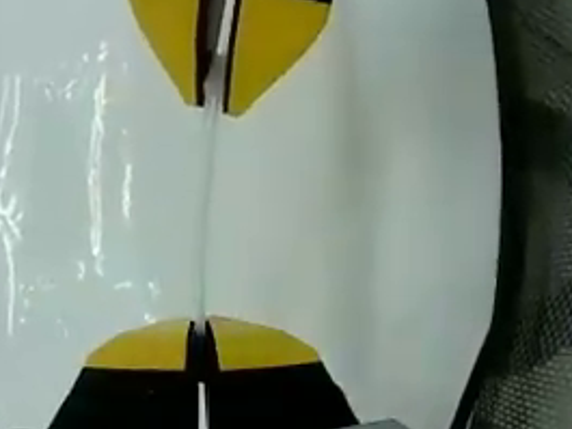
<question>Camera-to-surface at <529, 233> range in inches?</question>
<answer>6 inches</answer>
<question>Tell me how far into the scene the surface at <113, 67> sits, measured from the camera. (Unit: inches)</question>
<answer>9 inches</answer>
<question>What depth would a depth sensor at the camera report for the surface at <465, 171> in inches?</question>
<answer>7 inches</answer>
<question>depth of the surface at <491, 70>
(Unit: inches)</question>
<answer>7 inches</answer>
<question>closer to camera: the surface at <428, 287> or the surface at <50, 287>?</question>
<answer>the surface at <428, 287></answer>
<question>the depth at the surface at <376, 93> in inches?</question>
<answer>8 inches</answer>
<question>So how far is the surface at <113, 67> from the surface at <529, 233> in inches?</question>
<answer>9 inches</answer>
